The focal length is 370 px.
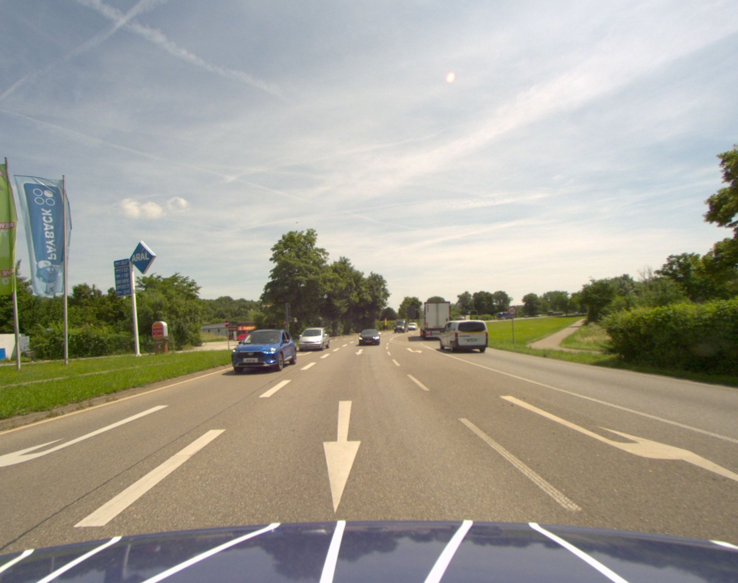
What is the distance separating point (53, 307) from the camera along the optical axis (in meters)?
34.4

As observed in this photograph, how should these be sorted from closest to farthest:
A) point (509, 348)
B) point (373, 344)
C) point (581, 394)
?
1. point (581, 394)
2. point (509, 348)
3. point (373, 344)

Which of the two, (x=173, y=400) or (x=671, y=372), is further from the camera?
(x=671, y=372)

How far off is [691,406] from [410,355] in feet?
47.6

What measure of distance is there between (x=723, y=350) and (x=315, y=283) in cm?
3956

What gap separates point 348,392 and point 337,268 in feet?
157

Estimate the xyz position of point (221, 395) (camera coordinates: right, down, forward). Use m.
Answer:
(-4.12, 2.83, 9.78)

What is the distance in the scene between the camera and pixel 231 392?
10.0 m

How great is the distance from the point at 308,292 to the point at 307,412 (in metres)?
39.3

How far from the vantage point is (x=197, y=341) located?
46.6 m

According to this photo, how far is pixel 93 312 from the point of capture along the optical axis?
45188 millimetres

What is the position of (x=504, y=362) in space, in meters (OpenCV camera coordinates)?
(5.86, 3.14, 16.69)

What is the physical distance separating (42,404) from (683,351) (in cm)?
1723

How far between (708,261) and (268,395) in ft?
60.5

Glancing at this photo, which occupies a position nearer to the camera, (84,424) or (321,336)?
(84,424)

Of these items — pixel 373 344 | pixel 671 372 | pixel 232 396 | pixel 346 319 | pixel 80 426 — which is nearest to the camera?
pixel 80 426

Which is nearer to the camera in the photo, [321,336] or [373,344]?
[321,336]

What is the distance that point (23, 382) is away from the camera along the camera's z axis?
1260cm

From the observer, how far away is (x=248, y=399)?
9.00 m

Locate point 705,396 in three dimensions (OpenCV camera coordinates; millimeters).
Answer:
(7191, 2289, 8427)

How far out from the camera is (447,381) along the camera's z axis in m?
11.1

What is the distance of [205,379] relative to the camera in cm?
1299

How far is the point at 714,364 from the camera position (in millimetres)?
10538
